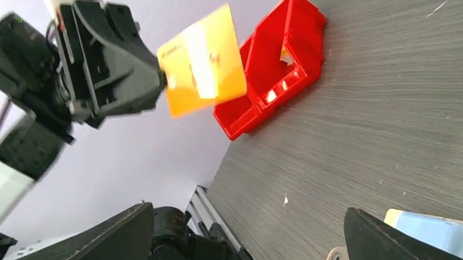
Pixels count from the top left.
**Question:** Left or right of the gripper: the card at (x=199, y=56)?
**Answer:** left

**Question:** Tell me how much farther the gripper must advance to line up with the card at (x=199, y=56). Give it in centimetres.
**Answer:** 12.9

